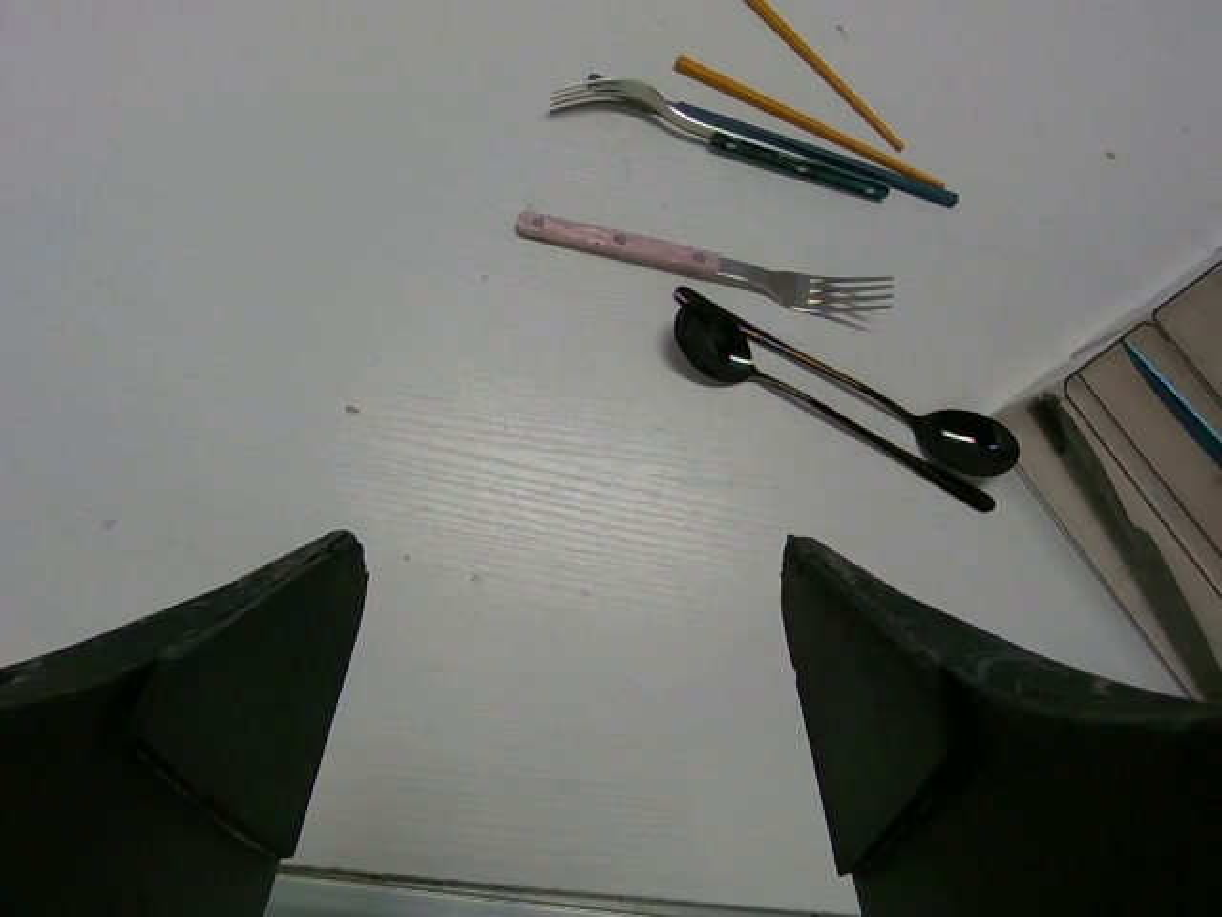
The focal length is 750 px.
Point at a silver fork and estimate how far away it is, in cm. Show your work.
Location: (812, 295)
Endpoints: (523, 236), (890, 303)
Span in the image = √((890 − 523)² + (303 − 236)²) = 373 px
Actual span ≈ 22.0 cm
Distance = focal length × actual span / span in the image = 750 × 22.0 / 373 = 44.2 cm
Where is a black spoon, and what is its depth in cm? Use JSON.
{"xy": [715, 344], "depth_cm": 40.2}
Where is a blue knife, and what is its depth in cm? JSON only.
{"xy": [1190, 419], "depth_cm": 46.0}
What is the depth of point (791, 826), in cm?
35.8
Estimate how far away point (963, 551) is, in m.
0.412
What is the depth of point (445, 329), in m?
0.395
